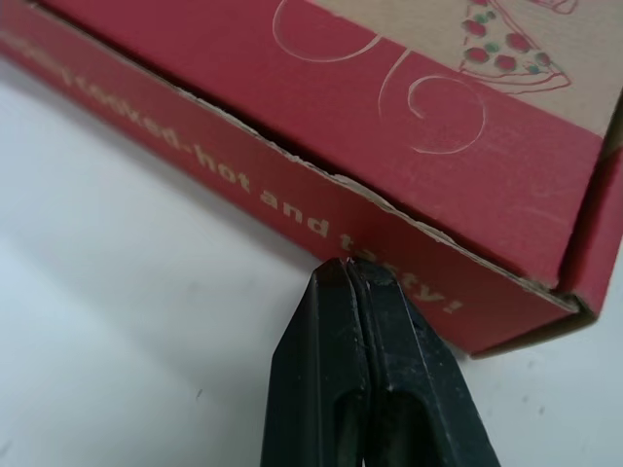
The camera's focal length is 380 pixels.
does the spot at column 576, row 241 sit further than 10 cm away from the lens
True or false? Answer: False
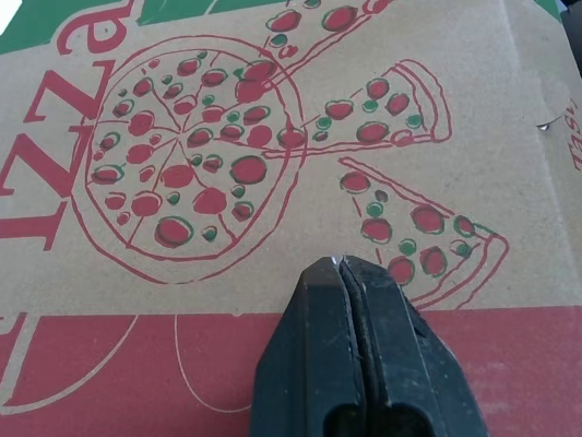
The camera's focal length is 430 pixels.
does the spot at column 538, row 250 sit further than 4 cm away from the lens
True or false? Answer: True
